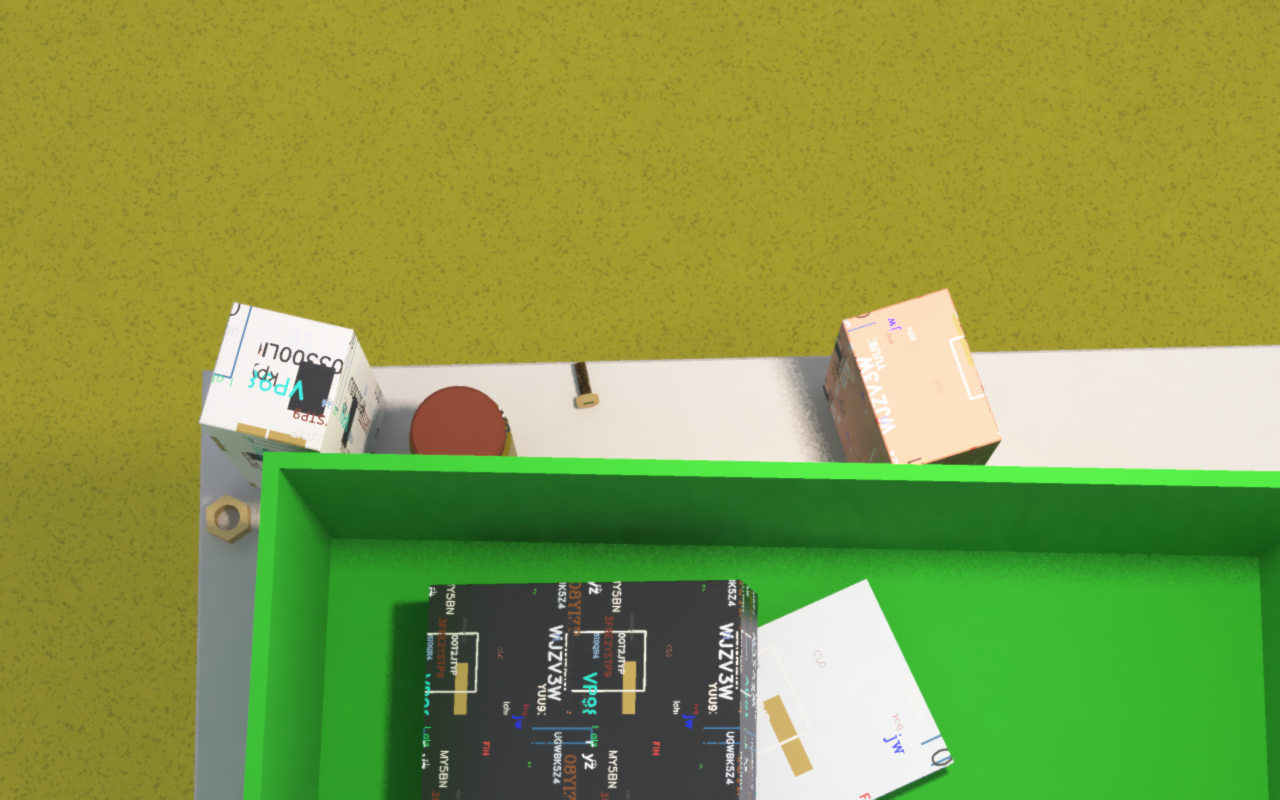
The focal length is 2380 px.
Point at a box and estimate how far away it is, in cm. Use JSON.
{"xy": [909, 388], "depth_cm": 135.5}
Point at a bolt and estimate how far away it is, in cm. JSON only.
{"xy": [584, 387], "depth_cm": 151.3}
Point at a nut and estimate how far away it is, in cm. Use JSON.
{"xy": [223, 506], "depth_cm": 149.5}
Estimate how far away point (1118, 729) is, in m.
1.47
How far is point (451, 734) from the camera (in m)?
1.41
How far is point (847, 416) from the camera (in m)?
1.46
